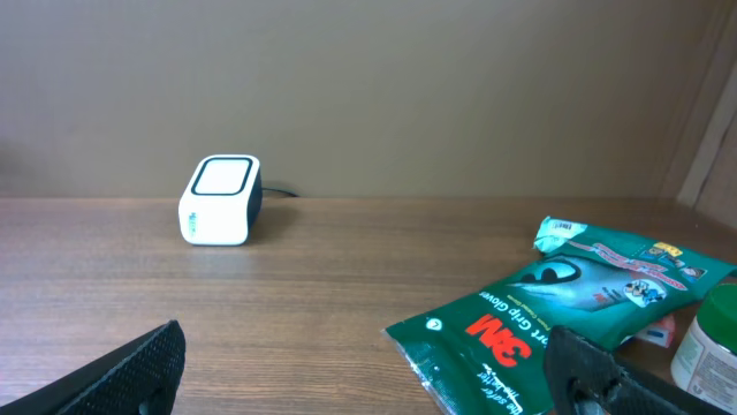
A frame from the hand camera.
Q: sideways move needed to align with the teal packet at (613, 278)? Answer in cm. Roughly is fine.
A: 23 cm right
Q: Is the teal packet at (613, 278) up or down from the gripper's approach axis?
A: Down
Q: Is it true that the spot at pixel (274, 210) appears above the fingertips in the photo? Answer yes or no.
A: Yes
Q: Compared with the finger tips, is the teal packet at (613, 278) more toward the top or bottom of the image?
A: Top
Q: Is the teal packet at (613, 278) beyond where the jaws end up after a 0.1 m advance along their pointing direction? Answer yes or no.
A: Yes
